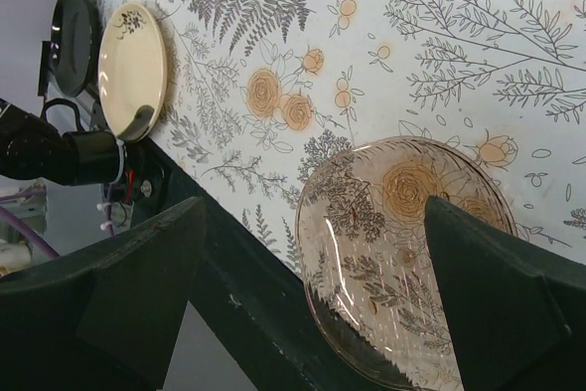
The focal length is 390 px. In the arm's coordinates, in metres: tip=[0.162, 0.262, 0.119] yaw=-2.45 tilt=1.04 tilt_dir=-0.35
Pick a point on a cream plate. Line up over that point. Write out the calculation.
Cream plate: at (133, 62)
Where the gripper would land: (432, 185)
Gap right in the picture ≈ -0.353 m
Gap up in the picture ≈ 0.117 m
Picture right, in the arm's axes = (cos(yaw), sin(yaw)) = (cos(-2.45), sin(-2.45)) = (-0.770, -0.638)
Picture up, in the arm's axes = (-sin(yaw), cos(yaw)) = (0.638, -0.770)
Move = gap right · picture right + gap up · picture up = -0.353 · (-0.770, -0.638) + 0.117 · (0.638, -0.770) = (0.346, 0.135) m
Target = tip + move = (0.162, 0.262) + (0.346, 0.135) = (0.508, 0.397) m
Length of the move = √(0.346² + 0.135²) = 0.371 m
Already lined up (within 0.02 m)? 0.371 ≥ 0.02, so no
